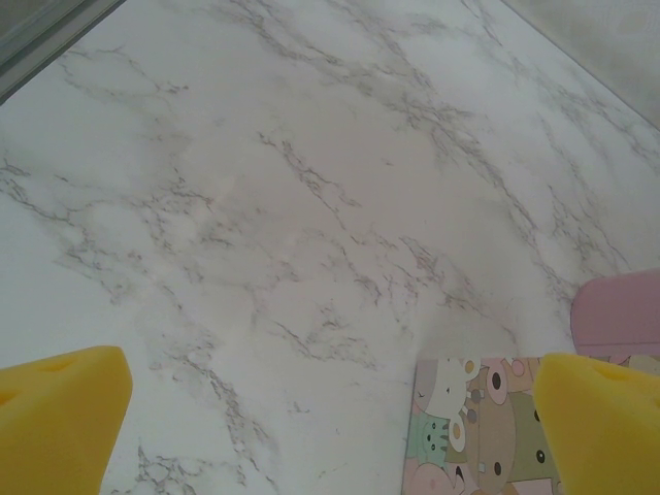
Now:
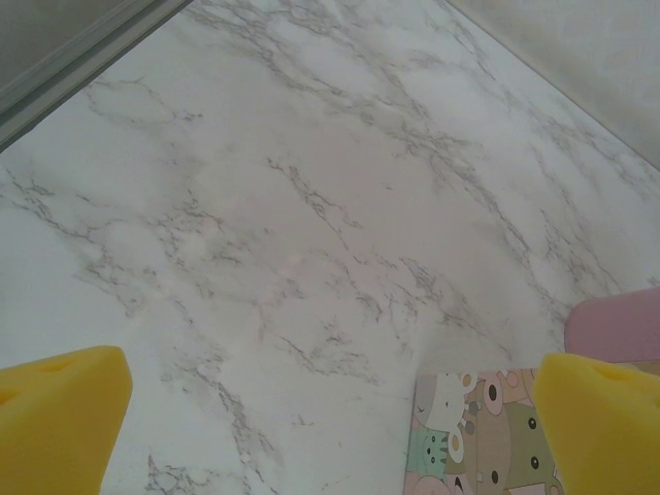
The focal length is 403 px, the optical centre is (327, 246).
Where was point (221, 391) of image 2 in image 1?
[213, 379]
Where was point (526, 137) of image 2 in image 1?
[534, 108]
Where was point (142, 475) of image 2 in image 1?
[132, 466]
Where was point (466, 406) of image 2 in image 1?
[468, 394]
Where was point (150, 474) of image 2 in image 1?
[140, 465]
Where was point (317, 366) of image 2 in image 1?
[313, 352]
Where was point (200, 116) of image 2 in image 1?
[186, 88]
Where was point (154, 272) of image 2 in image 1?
[139, 256]
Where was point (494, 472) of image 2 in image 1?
[497, 464]
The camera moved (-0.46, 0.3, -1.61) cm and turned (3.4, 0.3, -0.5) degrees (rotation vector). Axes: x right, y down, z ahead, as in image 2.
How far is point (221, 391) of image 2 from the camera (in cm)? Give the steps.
Match in image 1: (213, 379)
Lens distortion: small
With the camera's turn undone = (213, 379) rotated by (-3.4, -0.3, 0.5) degrees = (207, 405)
Disparity in x = 207 - 221 = -14 px
Pixels from centre = 207 - 327 = -120 px
Depth = (focal length * move right - pixels from centre * move ahead) / disparity = (403 * (-0.46) - (-120) * (-1.61)) / (-14) = (-185.38 - 193.2) / (-14) = -378.58 / (-14) = 27.0 cm
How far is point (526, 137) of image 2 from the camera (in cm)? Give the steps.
Match in image 1: (534, 108)
Lens distortion: small
With the camera's turn undone = (534, 108) rotated by (-3.4, -0.3, 0.5) degrees = (529, 136)
Disparity in x = 529 - 526 = 3 px, too small to triangulate
Estimated depth: about 45.0 cm
